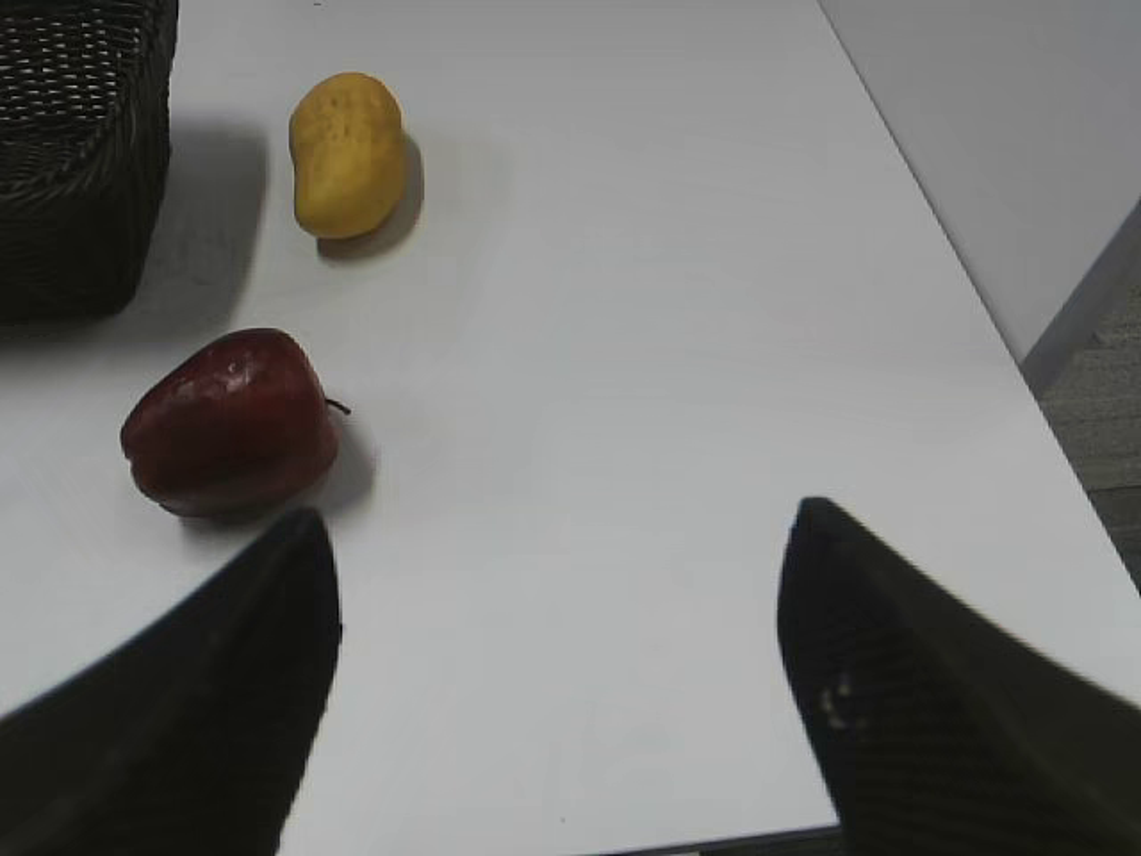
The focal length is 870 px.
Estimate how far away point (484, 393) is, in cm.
41.4
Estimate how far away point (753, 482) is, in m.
0.388
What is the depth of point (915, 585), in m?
0.093
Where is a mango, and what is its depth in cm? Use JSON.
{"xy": [348, 156], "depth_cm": 44.7}
